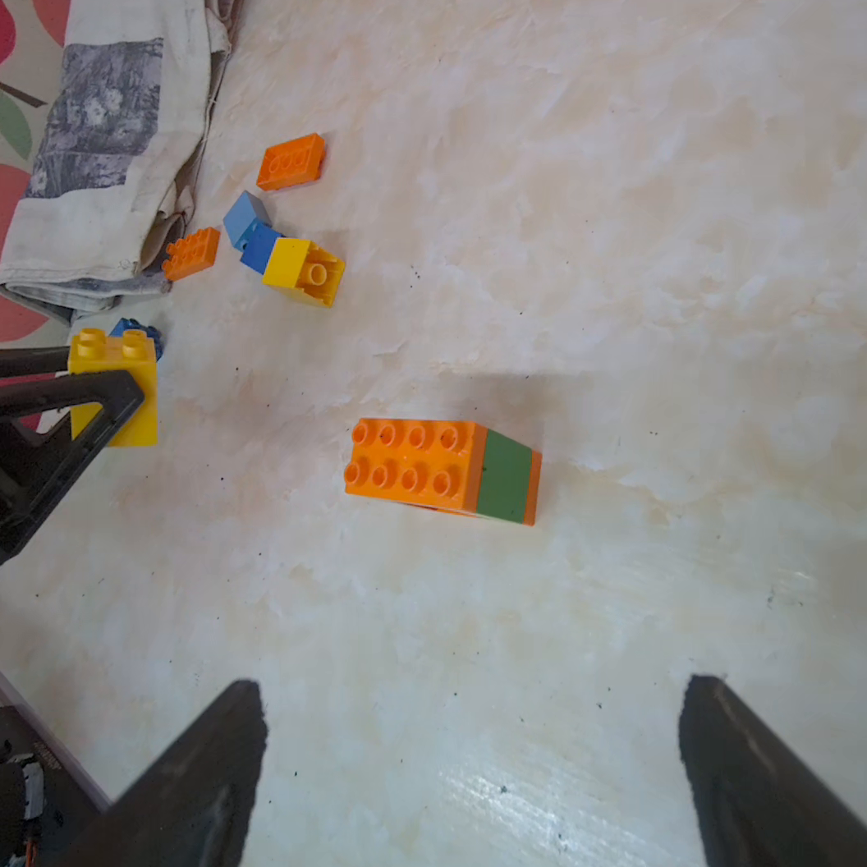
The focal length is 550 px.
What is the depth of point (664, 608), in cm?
21.0
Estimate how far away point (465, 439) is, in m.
0.211
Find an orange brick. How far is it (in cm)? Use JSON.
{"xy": [291, 164], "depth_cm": 43.1}
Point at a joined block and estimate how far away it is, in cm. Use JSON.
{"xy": [301, 274], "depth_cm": 35.7}
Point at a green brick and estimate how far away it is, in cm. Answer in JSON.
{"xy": [503, 475], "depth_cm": 23.0}
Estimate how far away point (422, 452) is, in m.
0.220
